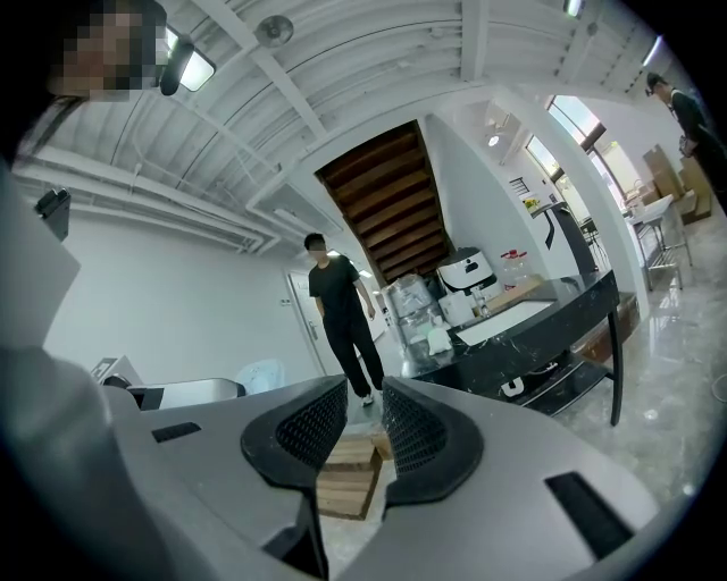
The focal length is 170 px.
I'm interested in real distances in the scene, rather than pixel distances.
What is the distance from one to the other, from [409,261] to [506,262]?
182.2cm

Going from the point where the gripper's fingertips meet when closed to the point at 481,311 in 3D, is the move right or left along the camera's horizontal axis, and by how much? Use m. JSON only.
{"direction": "right", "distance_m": 0.657}

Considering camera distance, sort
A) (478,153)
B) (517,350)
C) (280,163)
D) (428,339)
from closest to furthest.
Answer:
(517,350)
(428,339)
(478,153)
(280,163)

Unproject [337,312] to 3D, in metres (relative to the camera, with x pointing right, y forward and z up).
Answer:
(-0.241, 1.502, -0.176)

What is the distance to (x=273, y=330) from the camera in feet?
6.616

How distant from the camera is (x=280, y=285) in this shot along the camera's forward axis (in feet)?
8.034

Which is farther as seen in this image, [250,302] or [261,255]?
[261,255]

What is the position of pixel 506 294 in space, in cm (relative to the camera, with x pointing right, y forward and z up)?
(100.6, 102.3, -1.1)

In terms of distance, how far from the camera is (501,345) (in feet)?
1.483

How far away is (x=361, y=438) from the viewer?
3.790ft

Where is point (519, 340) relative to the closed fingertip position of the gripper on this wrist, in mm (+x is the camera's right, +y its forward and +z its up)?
(506, 325, -103)

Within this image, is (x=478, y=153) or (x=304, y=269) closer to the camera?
(x=478, y=153)

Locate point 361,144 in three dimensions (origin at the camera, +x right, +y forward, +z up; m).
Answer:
(-0.037, 1.573, 1.669)

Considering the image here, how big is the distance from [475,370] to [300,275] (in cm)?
300.4

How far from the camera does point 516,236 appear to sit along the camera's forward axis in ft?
3.685

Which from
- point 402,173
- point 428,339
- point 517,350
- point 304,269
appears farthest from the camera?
point 304,269

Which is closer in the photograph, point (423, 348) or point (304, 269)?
point (423, 348)

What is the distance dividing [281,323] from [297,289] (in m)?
0.728

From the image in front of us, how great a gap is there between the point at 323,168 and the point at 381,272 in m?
1.832

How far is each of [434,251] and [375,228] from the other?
117.0 cm

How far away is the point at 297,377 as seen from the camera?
79.73 inches

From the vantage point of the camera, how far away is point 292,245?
111.09 inches

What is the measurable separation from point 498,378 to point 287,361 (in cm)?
221.7

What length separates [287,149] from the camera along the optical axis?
1.335 meters

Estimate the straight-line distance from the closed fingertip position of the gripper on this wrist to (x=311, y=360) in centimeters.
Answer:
264.5

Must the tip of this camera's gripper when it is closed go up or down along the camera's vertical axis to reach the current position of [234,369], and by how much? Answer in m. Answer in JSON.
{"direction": "down", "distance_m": 0.704}

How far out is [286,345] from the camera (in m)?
2.125
